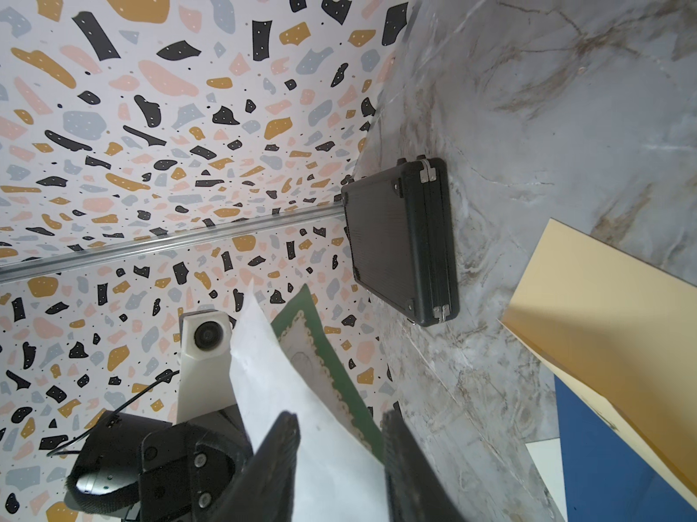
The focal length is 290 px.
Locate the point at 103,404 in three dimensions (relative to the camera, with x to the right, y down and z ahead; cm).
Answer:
(-60.7, 33.2, 70.9)

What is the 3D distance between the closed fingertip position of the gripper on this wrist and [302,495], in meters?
0.04

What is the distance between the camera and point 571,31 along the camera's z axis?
0.21 meters

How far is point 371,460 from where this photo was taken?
0.333ft

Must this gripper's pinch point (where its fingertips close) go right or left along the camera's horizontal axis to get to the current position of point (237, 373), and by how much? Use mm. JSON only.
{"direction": "left", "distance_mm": 54}

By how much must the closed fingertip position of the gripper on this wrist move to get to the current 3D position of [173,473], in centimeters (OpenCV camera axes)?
(-11.6, 8.4, 9.9)

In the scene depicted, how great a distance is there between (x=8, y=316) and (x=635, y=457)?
1158 mm

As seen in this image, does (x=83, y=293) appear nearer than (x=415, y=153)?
No

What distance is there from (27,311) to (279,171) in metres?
0.72

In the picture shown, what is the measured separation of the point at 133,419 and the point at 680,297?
0.42 meters

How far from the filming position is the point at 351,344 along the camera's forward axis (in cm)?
84.8

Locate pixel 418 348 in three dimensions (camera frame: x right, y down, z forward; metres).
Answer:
(0.133, 0.156, 0.569)

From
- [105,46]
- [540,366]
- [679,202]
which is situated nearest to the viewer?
[679,202]

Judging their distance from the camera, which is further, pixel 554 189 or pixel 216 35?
pixel 216 35

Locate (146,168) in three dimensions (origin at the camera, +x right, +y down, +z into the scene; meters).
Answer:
(-0.377, -0.161, 0.534)

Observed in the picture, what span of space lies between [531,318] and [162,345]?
2.728ft

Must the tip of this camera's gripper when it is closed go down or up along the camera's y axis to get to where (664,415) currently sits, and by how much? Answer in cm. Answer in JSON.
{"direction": "down", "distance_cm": 5.0}

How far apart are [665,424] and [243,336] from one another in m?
0.29

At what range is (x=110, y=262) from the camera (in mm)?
767

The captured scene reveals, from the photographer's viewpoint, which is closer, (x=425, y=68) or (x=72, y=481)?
(x=72, y=481)

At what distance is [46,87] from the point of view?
36.0 centimetres

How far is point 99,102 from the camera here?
39.5cm

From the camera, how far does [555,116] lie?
23.8cm

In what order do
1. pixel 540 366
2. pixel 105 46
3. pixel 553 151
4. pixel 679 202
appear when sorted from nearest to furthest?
pixel 679 202 → pixel 553 151 → pixel 540 366 → pixel 105 46

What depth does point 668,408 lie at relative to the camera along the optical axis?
0.21 metres

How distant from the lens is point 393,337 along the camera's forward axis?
2.254 feet

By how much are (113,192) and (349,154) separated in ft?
1.63
